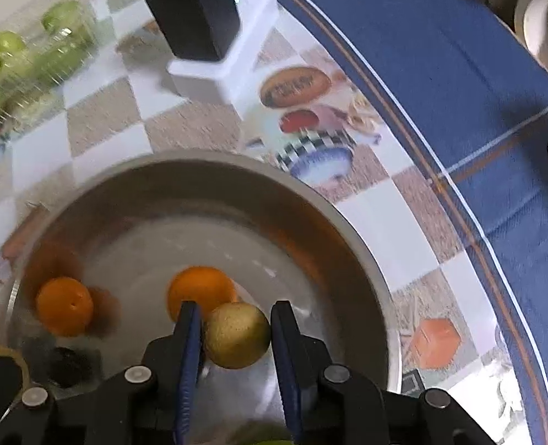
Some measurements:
At what distance from the camera does point x=224, y=135 appear, in centimeters? Reply in plain English. From the lens, point x=224, y=135 is about 22.4cm away.
Distance, point x=430, y=23 to point x=41, y=273, in centimeters? Reply in plain English. The segment joining point x=430, y=23 and point x=41, y=273 has a length of 37.1cm.
Depth to point x=241, y=222, please. Use centimeters. Reply in plain English. Point x=241, y=222 sits 19.6cm from the camera.
Measure the straight-line distance from point x=241, y=222 to point x=224, y=135. Use centimeters. Reply in plain English. The distance of point x=241, y=222 from point x=224, y=135 is about 6.8cm.
How far off is point x=413, y=112 from whoever took this picture, in centimeters? Reply in plain English. The picture puts point x=413, y=112 at a depth of 21.6cm.
What's the camera depth reading for point x=430, y=23, in centimeters? Reply in plain English. Seen from the camera, point x=430, y=23 lies at a depth of 24.5cm.
Need depth of point x=388, y=110 from the camera. Use centimeters. Reply in plain English. From where the picture was taken, point x=388, y=110 is about 21.8cm away.
